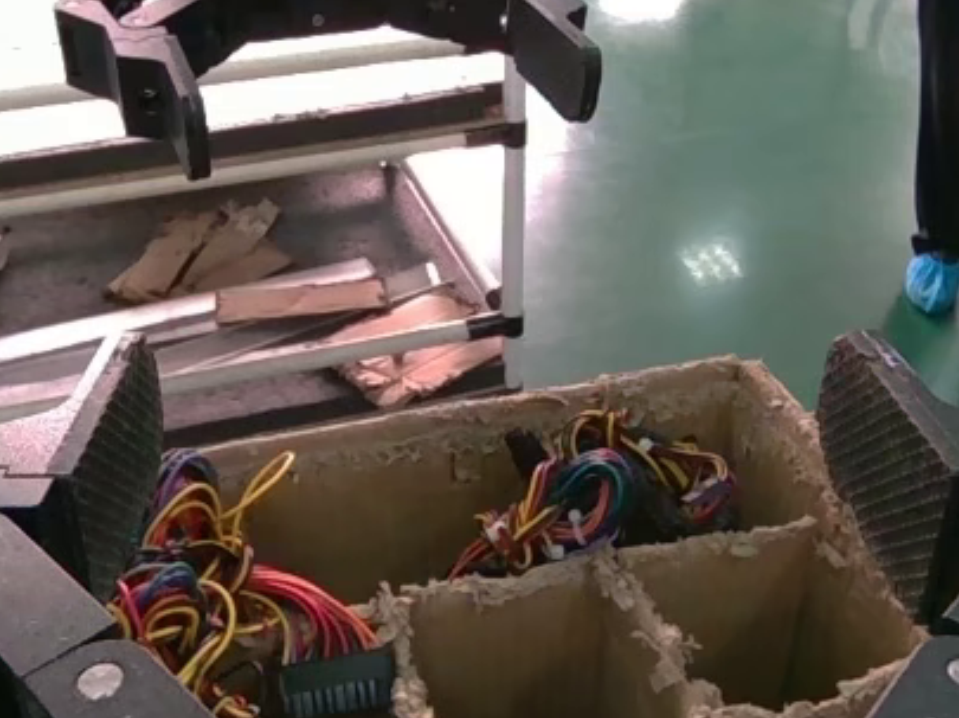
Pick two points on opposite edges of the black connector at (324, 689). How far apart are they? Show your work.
True size ≈ 4.2 cm
Edge pixels: (280, 699), (393, 675)
Size in the image = √((393 − 280)² + (699 − 675)²) = 116 px
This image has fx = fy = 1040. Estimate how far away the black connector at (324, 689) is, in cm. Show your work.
Depth = focal length × true size / size in the image = 1040 × 4.2 / 116 = 37.7 cm
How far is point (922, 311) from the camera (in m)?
2.175
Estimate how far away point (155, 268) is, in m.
1.584
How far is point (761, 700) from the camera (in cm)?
46.1
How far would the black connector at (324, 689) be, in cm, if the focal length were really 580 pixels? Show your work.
Depth = focal length × true size / size in the image = 580 × 4.2 / 116 = 21.0 cm
